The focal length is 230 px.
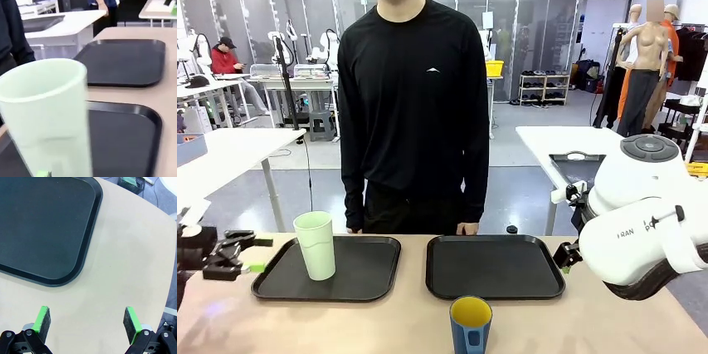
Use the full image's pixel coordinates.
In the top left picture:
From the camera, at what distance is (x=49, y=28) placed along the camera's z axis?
47.68 inches

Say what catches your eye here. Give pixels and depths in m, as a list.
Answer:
- tumbler (47,138): 0.195 m

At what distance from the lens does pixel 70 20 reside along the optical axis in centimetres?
130.4

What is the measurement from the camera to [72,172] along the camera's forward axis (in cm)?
23.0

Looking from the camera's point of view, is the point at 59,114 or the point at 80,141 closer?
the point at 59,114

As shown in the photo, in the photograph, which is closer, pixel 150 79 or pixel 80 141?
pixel 80 141

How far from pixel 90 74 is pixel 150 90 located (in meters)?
0.165

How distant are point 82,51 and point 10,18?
0.822 ft

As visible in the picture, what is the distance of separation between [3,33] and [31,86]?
1.222ft

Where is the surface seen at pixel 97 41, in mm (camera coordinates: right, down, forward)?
(29, -166, 819)

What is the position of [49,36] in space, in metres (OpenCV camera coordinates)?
(-0.188, -0.250, 1.088)

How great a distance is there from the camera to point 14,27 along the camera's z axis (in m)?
0.626

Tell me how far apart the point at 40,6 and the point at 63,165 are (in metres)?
3.978

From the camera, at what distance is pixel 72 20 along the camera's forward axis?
4.345 ft

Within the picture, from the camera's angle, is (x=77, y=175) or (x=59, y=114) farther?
(x=77, y=175)

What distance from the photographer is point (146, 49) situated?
71.5cm

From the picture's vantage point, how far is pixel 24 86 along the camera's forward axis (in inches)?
9.18

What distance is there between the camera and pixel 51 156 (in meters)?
0.209
